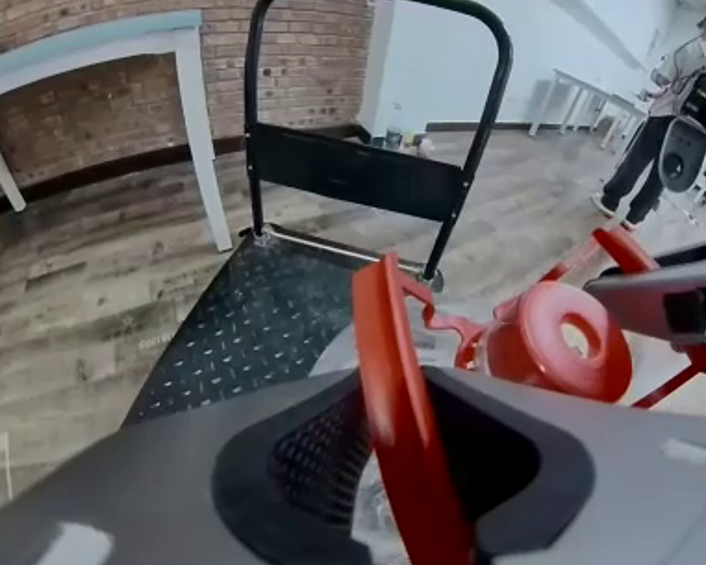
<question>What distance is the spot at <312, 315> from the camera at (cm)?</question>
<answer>Roughly 66.9 centimetres from the viewpoint.</answer>
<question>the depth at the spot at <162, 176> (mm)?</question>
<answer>Looks like 1213 millimetres.</answer>
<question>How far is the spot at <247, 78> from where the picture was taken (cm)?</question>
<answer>Somewhere near 45.2 centimetres.</answer>
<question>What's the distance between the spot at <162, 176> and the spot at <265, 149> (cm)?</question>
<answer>Looks like 103.4 centimetres.</answer>
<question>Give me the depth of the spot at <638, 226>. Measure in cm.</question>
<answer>The depth is 139.8 centimetres.</answer>
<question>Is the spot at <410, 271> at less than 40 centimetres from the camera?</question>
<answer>No</answer>
